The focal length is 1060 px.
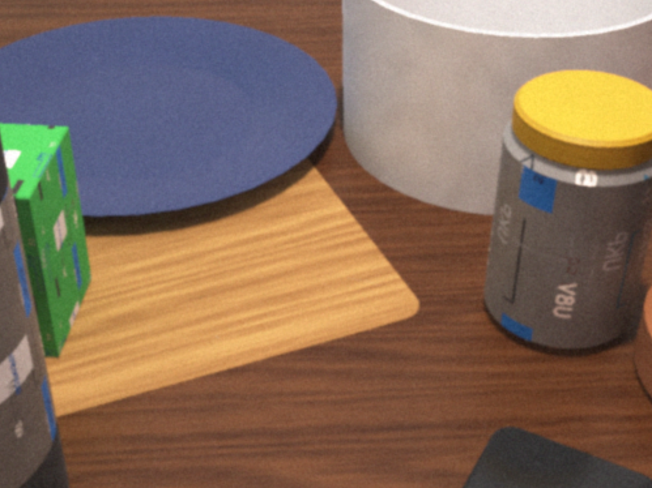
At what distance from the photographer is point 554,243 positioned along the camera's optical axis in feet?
1.577

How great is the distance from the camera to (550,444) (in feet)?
1.512

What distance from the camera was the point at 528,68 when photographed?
0.555m

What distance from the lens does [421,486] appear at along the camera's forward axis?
1.483 ft

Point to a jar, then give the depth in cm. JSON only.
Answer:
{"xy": [575, 206], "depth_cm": 46.6}

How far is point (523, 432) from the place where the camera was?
46.6cm

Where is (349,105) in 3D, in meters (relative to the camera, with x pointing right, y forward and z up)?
(0.015, 0.653, 0.086)

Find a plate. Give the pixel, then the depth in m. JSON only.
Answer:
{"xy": [166, 107], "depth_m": 0.705}

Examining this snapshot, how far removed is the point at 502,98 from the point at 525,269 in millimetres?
114

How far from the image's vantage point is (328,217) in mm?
611

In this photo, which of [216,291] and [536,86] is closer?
[536,86]

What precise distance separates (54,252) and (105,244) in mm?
92

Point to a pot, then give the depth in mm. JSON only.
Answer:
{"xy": [469, 80], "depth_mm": 566}

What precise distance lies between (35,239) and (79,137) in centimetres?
21.5

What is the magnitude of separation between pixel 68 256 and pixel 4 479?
153 millimetres

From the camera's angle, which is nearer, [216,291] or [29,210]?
[29,210]

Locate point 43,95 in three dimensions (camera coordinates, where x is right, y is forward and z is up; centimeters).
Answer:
(-19.2, 71.7, 10.1)

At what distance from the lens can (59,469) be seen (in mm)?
427

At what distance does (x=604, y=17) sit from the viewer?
70.5 centimetres
